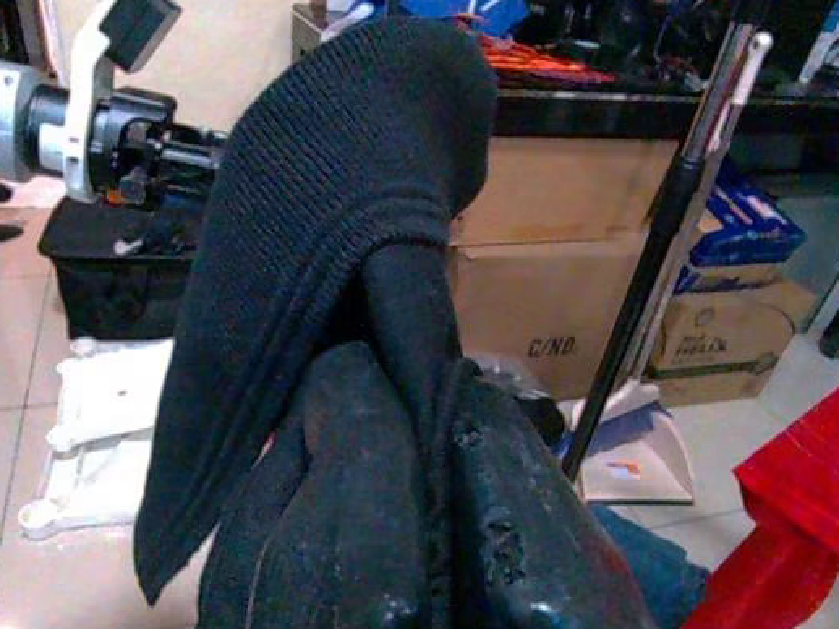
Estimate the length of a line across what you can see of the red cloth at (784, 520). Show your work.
True span ≈ 15.3 cm
Edge pixels: (740, 465), (833, 582)
Span in the image = √((833 - 740)² + (582 - 465)²) = 149 px
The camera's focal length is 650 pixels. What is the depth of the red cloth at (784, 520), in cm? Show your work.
Distance = focal length × true span / span in the image = 650 × 15.3 / 149 = 66.7 cm
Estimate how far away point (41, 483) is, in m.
1.107
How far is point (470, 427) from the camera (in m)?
0.076
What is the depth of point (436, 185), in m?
0.107
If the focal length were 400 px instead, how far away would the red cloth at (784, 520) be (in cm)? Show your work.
Distance = focal length × true span / span in the image = 400 × 15.3 / 149 = 41.1 cm
